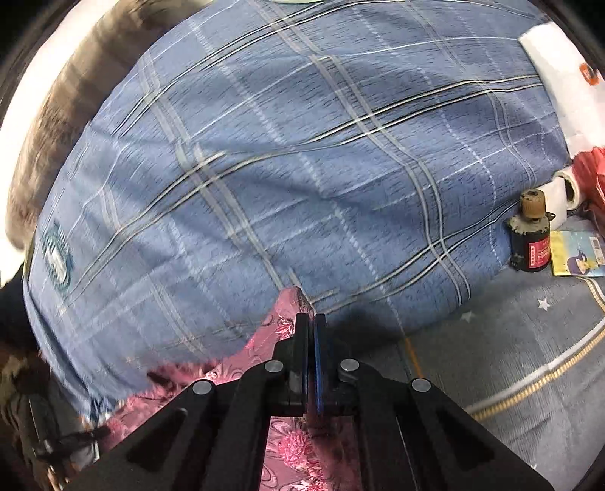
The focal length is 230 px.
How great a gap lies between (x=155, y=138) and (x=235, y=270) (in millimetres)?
152

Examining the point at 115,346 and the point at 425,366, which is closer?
the point at 425,366

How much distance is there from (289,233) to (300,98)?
0.11 metres

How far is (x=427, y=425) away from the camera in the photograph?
43 mm

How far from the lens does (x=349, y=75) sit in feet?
0.48

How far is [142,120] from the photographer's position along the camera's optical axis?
0.532ft

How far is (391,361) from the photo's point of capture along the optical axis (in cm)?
20.8

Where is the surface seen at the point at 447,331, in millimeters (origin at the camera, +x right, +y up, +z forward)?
(145, -74, 198)

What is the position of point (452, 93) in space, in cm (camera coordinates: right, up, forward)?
(13.8, 15.6, 14.4)

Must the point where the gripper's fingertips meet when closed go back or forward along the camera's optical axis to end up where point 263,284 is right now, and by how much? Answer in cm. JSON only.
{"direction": "forward", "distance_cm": 6.5}

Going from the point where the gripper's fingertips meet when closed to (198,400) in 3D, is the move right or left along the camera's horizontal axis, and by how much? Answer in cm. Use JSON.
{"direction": "left", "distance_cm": 3.2}

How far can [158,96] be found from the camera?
15.7cm

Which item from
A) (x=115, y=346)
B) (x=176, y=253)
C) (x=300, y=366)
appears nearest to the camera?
(x=300, y=366)

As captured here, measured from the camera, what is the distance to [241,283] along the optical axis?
7.75 inches

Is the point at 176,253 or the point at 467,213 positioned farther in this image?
the point at 176,253

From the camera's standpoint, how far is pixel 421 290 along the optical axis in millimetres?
188

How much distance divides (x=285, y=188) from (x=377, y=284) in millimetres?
106

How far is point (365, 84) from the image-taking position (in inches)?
5.89

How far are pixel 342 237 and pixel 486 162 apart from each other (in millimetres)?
160

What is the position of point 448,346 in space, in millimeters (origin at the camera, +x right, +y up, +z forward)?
(140, -86, 186)

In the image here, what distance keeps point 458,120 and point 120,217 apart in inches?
14.23

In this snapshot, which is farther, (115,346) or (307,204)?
(115,346)

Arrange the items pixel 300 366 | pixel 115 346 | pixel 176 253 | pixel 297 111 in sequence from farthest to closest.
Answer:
pixel 115 346 > pixel 176 253 > pixel 297 111 > pixel 300 366

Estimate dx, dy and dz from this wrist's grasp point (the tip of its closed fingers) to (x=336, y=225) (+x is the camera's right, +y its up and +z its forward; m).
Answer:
(0.021, 0.061, 0.041)

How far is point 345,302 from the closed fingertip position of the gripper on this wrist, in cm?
6.9

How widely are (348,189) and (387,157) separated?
43mm

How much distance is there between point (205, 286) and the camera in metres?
0.21
